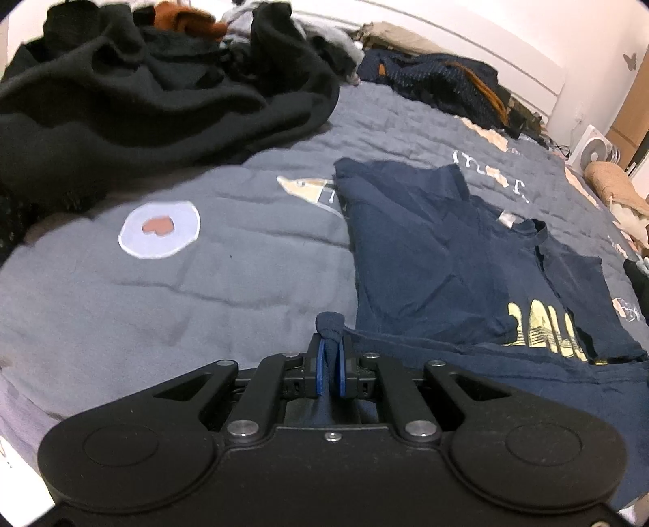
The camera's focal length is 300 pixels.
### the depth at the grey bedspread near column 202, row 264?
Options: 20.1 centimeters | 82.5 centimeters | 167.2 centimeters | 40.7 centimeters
20.1 centimeters

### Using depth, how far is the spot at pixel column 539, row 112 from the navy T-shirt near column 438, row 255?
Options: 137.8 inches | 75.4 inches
75.4 inches

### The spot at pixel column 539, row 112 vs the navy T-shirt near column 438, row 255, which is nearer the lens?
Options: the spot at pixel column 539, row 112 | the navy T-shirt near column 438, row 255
the navy T-shirt near column 438, row 255

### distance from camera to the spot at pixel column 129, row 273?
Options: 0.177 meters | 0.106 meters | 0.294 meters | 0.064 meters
0.177 meters

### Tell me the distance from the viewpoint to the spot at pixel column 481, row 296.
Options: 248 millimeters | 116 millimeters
248 millimeters

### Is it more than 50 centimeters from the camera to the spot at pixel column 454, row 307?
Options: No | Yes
No

